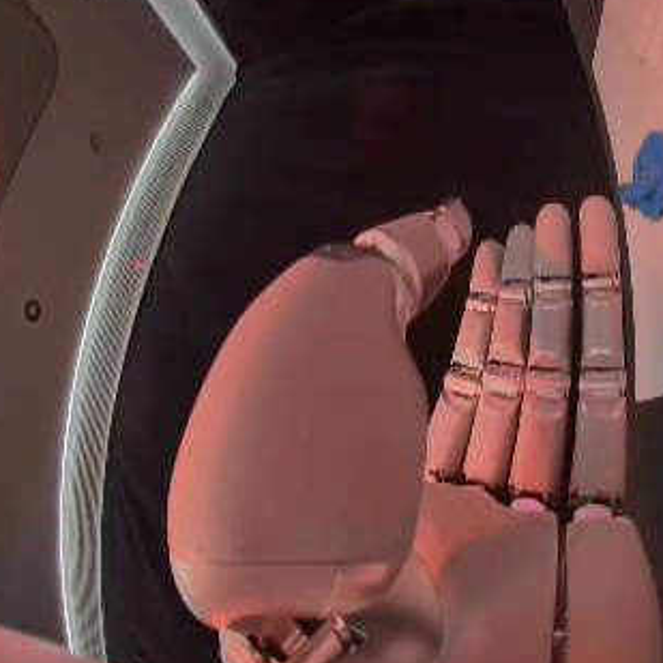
### farther from camera: point (183,46) or point (254,213)?
Point (183,46).

### Depth ordering question: point (168,97) in front of point (423,11) relative to the camera?
Nope.

### In this photo, does point (301,97) lie less than 200 centimetres from the point the shot was taken from?
Yep.

